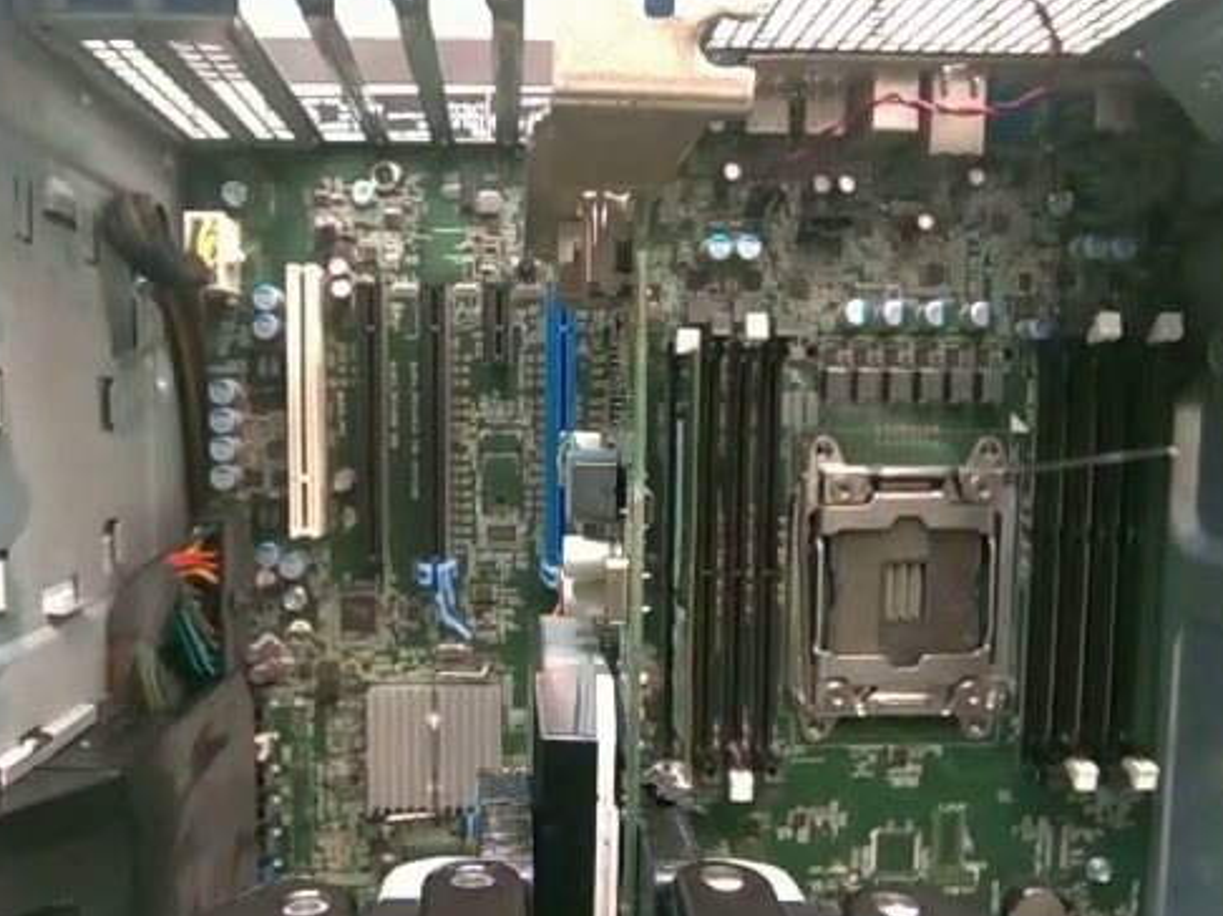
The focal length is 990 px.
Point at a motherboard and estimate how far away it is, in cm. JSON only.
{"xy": [902, 376], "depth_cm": 32.3}
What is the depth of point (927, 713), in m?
0.333
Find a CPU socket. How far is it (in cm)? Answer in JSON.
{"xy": [902, 590], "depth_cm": 33.2}
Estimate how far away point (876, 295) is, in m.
0.325
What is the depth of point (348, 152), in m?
0.319
